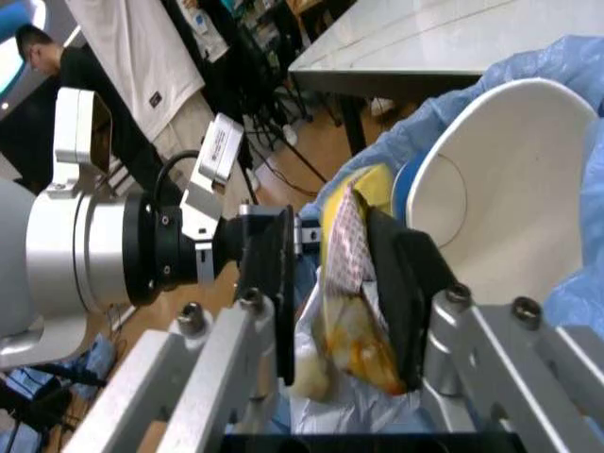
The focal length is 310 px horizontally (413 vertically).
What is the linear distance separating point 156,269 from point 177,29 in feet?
3.969

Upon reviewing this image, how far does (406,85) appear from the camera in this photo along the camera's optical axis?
0.401 metres

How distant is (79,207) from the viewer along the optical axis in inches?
9.58

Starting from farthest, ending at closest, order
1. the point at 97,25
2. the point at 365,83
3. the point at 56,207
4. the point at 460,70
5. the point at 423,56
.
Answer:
the point at 97,25 → the point at 365,83 → the point at 423,56 → the point at 460,70 → the point at 56,207

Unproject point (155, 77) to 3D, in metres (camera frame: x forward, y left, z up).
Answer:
(1.124, 0.536, 0.407)

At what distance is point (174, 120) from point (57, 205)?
3.388 ft

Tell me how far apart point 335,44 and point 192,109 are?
0.724 m

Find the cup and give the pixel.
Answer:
(500, 190)

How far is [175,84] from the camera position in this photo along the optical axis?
3.753ft

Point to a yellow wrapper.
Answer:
(349, 303)

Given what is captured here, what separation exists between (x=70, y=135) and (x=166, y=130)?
103.4cm

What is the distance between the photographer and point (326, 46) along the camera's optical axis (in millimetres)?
710

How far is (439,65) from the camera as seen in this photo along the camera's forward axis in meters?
0.335

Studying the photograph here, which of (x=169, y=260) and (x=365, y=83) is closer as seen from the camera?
(x=169, y=260)

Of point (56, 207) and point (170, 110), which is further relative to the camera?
point (170, 110)

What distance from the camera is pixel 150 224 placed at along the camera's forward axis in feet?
0.862

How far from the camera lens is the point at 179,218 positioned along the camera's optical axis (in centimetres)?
26.8

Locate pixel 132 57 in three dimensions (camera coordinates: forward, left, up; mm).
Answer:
(1084, 599, 449)

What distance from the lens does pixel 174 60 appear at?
1130 millimetres
